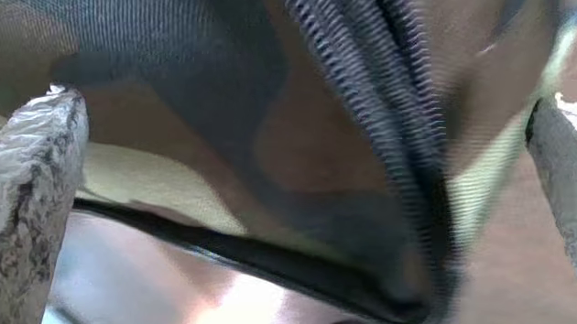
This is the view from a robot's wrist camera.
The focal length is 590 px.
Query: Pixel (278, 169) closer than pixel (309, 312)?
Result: Yep
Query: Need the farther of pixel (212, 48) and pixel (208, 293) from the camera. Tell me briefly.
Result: Pixel (208, 293) is the more distant one.
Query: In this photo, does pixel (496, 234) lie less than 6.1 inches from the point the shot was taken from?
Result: Nope
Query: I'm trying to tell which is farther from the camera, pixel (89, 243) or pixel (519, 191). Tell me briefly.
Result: Pixel (89, 243) is deeper.
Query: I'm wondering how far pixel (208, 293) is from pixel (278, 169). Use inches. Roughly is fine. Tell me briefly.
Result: Around 25 inches.
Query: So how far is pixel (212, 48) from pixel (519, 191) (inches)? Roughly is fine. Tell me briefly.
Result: ~10 inches
